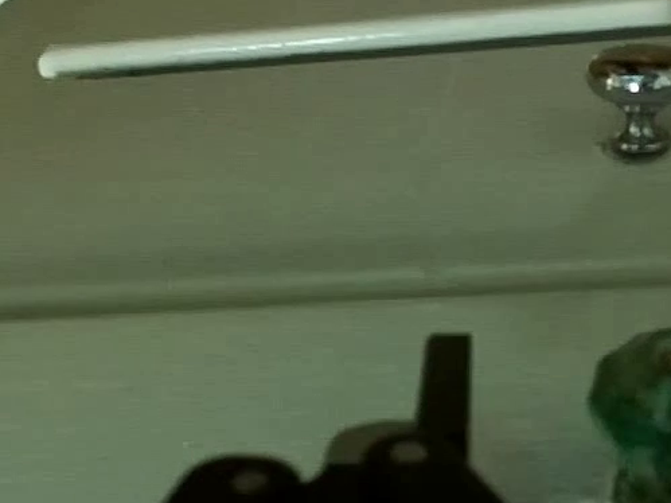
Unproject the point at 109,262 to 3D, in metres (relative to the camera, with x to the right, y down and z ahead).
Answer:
(-0.059, 0.003, 0.273)

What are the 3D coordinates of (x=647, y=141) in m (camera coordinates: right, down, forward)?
(0.088, -0.031, 0.272)

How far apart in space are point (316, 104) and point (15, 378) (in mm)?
156

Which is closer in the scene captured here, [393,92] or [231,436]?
[231,436]

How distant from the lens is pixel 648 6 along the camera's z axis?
360 millimetres

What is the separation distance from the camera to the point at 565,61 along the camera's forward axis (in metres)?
0.342

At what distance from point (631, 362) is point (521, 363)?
0.158 feet

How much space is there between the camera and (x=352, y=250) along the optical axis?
256mm

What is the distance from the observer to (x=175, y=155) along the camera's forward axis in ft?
1.077

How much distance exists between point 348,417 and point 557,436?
0.041m

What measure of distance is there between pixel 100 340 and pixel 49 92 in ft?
0.638

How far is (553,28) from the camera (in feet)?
1.212

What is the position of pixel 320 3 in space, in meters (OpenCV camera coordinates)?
(-0.005, -0.102, 0.415)

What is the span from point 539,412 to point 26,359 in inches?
4.58

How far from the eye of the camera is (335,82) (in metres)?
0.358

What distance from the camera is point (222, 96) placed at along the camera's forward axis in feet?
1.197

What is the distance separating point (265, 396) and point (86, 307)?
0.073 meters

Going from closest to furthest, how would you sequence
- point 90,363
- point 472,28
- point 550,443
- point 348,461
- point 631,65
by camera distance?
point 348,461 < point 550,443 < point 90,363 < point 631,65 < point 472,28

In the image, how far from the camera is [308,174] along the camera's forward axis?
0.986 feet

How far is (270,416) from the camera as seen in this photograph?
0.198m

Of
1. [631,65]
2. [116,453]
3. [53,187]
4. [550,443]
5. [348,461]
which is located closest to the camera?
[348,461]

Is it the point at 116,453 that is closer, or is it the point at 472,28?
the point at 116,453

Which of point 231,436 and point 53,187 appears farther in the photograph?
point 53,187
